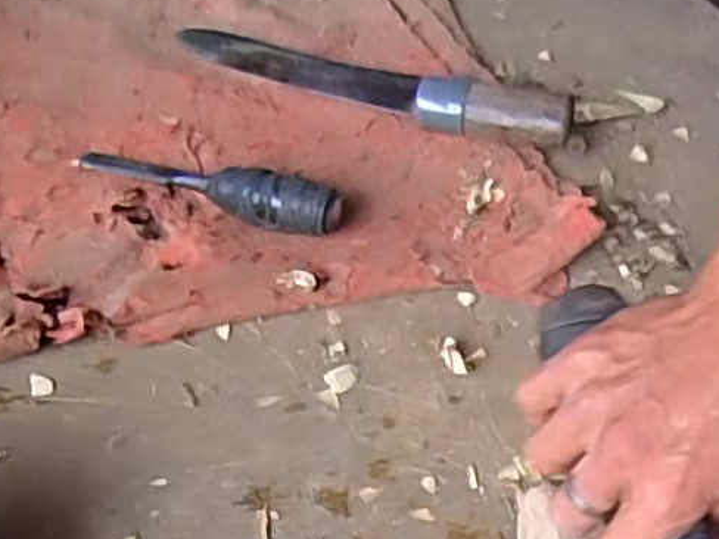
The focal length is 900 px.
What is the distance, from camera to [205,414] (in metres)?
0.517

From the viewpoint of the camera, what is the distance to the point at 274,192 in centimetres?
57.6

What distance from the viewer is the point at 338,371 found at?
53.5 centimetres

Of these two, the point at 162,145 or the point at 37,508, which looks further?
the point at 162,145

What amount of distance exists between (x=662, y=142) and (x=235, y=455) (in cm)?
39.0

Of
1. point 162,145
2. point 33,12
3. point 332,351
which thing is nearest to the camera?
point 332,351

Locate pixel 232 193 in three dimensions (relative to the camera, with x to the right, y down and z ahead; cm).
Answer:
(-8.4, -5.0, 58.9)

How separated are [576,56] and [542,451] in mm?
450

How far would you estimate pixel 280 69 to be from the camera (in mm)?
694

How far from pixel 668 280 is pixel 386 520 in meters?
0.247

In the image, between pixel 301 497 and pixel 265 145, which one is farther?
pixel 265 145

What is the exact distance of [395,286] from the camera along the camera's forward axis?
1.860 feet

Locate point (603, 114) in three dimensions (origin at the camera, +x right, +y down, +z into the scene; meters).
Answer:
(0.182, -0.116, 0.689)

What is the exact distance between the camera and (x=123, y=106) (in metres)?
0.666

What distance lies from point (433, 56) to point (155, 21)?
235 millimetres

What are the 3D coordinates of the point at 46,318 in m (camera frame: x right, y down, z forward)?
(-0.187, 0.030, 0.525)

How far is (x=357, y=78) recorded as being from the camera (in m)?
0.673

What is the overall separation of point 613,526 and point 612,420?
0.129ft

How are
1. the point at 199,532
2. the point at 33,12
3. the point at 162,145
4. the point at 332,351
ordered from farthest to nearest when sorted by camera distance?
the point at 33,12 > the point at 162,145 > the point at 332,351 > the point at 199,532

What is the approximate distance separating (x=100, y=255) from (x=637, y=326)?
349mm

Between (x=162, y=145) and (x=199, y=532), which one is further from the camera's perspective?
(x=162, y=145)

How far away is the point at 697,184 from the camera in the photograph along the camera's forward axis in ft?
2.119

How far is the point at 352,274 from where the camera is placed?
0.568m
